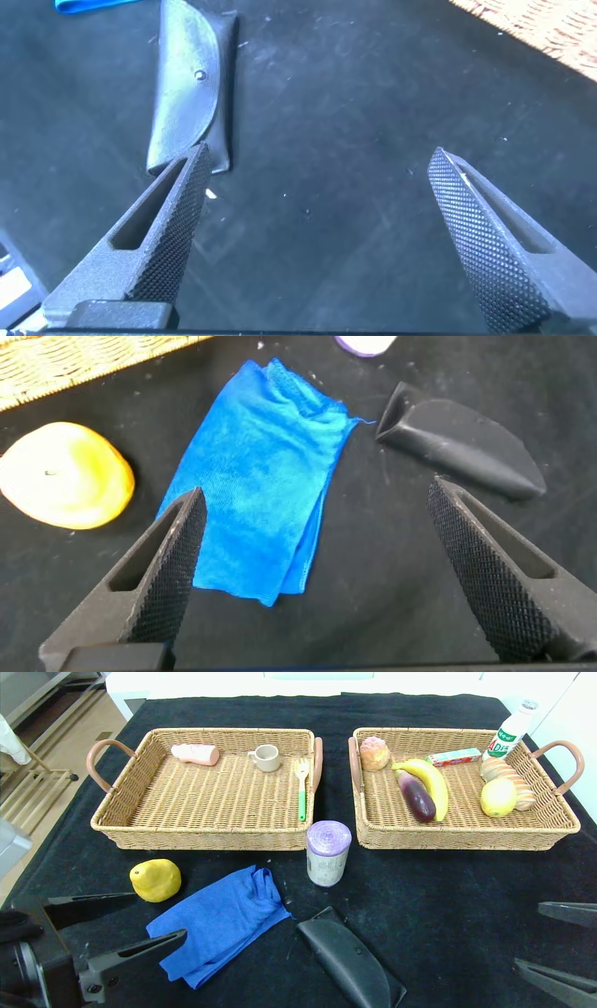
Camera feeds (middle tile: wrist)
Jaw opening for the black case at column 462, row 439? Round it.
0.07 meters
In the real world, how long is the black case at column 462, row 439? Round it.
0.17 meters
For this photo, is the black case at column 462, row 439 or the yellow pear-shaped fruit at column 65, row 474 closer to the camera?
the yellow pear-shaped fruit
